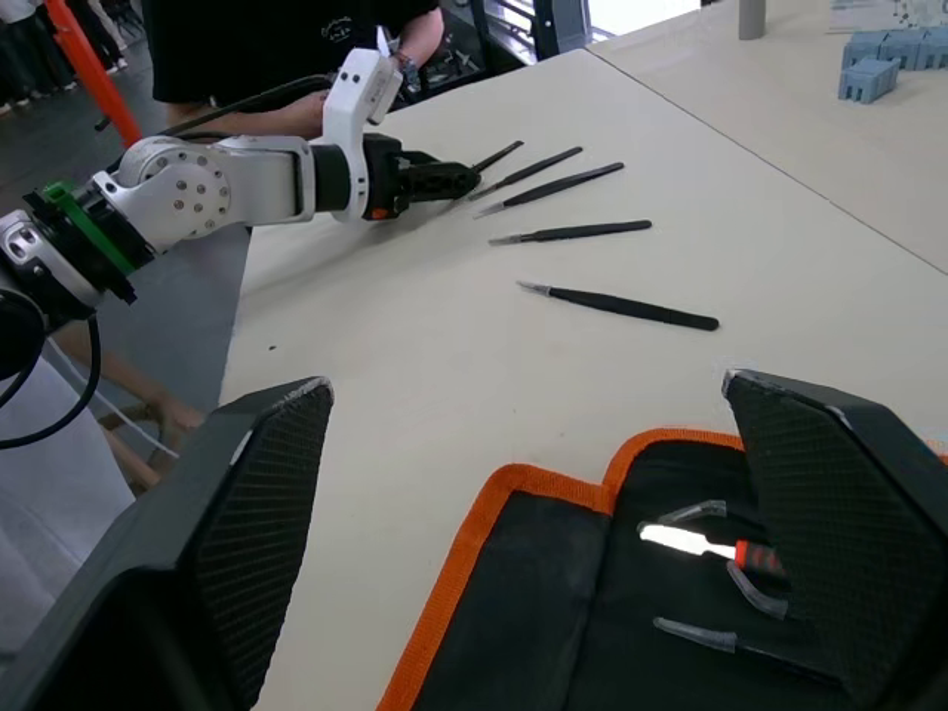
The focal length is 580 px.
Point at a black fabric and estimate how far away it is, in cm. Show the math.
Location: (508, 651)
Endpoints: (462, 597), (581, 634)
Apparent size = √((581 − 462)² + (634 − 597)²) = 125 px
Actual size ≈ 4.5 cm
Distance from the camera = focal length × actual size ÷ apparent size = 580 × 4.5 ÷ 125 = 20.9 cm
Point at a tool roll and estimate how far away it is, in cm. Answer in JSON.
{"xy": [551, 591], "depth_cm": 21.2}
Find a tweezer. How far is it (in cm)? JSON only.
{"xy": [565, 184], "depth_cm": 43.5}
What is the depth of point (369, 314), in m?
0.389
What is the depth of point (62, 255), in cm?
32.3
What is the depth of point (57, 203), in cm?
32.2
